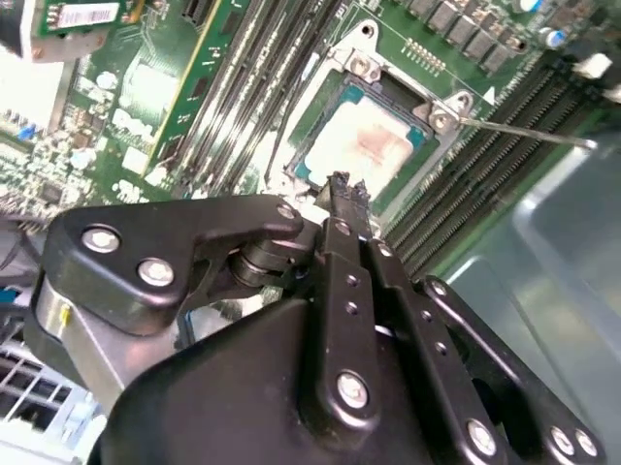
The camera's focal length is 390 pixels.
Prompt: Give the depth of the surface at column 613, row 208 relative to the camera. Report lengths in cm. Don't use digits.
Response: Sixteen centimetres

Prompt: the depth at the surface at column 579, row 371 in cm? Don't use digits.
Response: Fourteen centimetres

Prompt: The surface at column 173, row 16 — depth in cm? Don't use digits.
Response: Seventeen centimetres

